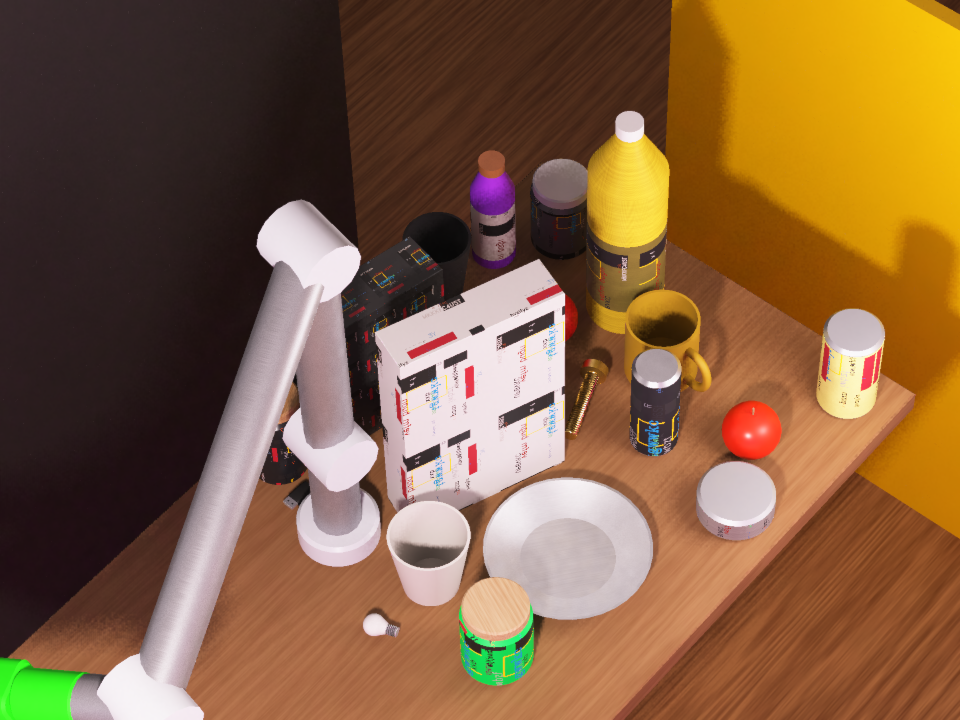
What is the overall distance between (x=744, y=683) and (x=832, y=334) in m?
0.756

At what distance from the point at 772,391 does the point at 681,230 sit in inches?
25.18

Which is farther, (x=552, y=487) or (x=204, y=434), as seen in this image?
(x=204, y=434)

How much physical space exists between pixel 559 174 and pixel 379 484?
0.416m

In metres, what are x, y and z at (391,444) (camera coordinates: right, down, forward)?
(-0.093, 0.089, 3.201)

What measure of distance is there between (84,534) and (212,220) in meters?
0.459

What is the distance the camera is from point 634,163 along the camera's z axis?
3.236 m

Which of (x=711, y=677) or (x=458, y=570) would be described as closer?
(x=458, y=570)

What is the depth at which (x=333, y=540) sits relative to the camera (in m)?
3.238

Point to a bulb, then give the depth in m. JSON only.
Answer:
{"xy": [379, 626], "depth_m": 3.190}

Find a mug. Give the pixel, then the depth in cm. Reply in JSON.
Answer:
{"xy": [668, 332], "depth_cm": 342.1}

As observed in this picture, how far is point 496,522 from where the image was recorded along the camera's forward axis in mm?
3263

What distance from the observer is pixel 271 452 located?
10.726 feet

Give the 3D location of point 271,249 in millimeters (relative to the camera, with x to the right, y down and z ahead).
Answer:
(-197, -104, 2883)

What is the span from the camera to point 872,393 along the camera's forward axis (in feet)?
10.953

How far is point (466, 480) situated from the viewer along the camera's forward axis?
326.2 centimetres

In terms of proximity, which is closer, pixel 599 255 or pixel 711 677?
pixel 599 255

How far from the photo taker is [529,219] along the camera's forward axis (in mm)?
3543

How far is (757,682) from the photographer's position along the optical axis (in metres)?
3.894
